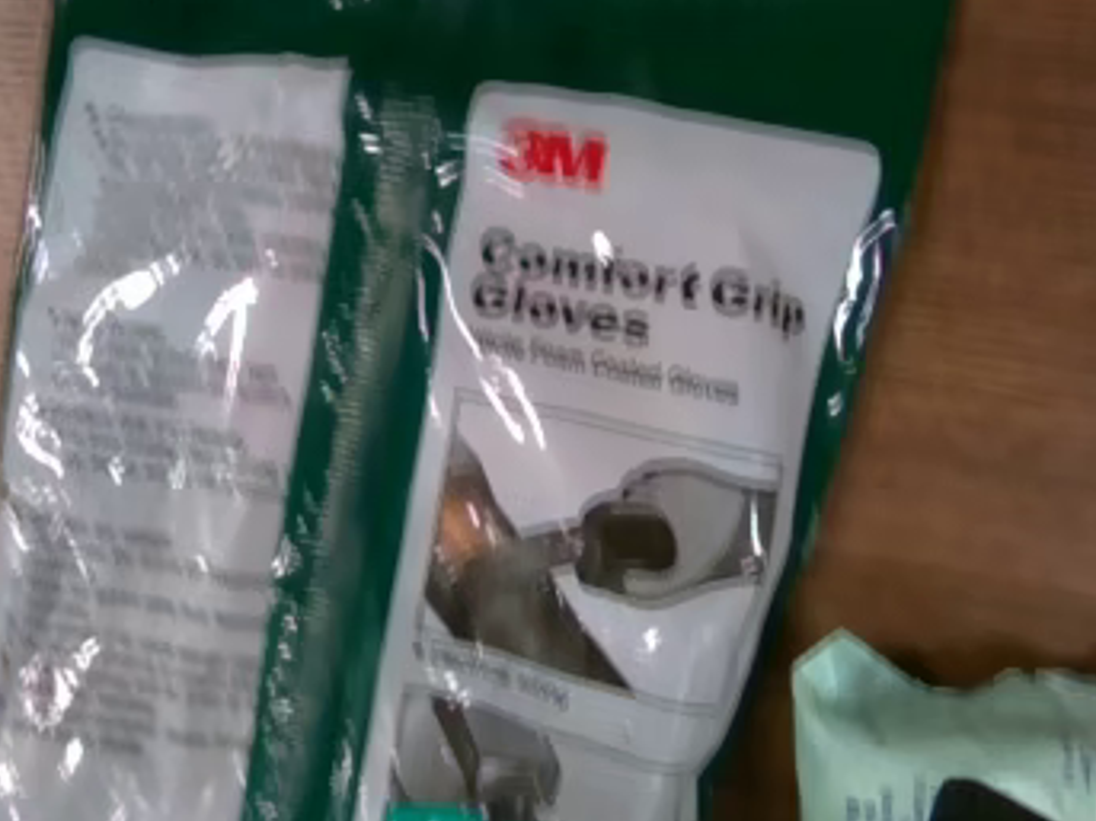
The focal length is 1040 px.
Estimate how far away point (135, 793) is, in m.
0.181
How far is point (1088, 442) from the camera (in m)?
0.160
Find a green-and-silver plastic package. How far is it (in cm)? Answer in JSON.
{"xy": [484, 126], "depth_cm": 16.3}
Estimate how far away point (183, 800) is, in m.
0.179
